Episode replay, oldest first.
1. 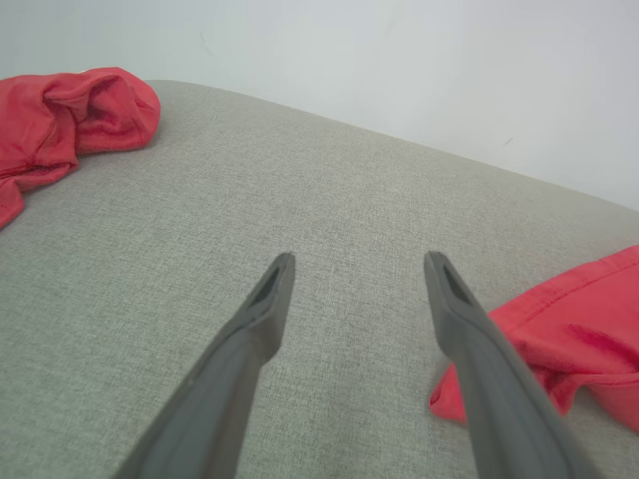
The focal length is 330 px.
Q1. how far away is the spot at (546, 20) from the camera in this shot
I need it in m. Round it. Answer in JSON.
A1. {"answer_m": 0.46}

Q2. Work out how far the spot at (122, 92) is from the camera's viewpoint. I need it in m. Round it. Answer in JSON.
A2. {"answer_m": 0.28}

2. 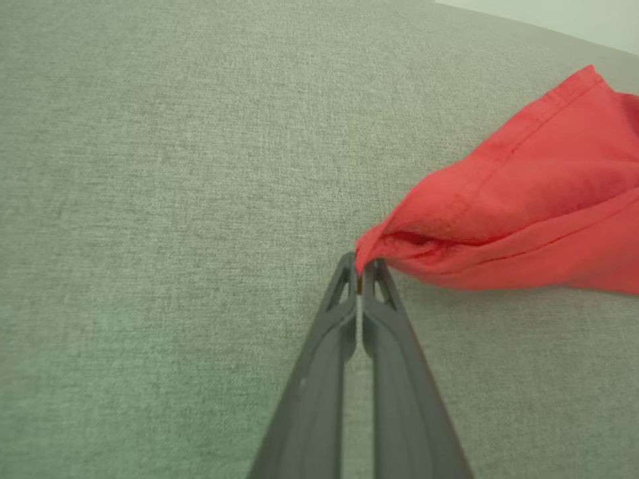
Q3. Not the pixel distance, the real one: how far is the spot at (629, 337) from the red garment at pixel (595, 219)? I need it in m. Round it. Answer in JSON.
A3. {"answer_m": 0.07}

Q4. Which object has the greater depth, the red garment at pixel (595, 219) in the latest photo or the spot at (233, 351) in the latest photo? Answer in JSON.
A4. {"answer": "red garment at pixel (595, 219) in the latest photo"}

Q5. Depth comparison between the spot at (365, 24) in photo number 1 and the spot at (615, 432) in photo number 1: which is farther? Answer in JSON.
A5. {"answer": "spot at (365, 24) in photo number 1"}

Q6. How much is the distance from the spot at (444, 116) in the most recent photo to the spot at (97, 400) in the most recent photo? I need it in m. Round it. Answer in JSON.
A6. {"answer_m": 0.22}

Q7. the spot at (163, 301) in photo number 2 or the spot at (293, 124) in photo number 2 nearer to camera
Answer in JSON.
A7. {"answer": "spot at (163, 301) in photo number 2"}

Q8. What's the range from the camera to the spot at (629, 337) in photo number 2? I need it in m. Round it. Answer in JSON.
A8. {"answer_m": 0.14}

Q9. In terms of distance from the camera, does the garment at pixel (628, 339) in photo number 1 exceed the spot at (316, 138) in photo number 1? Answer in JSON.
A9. {"answer": false}

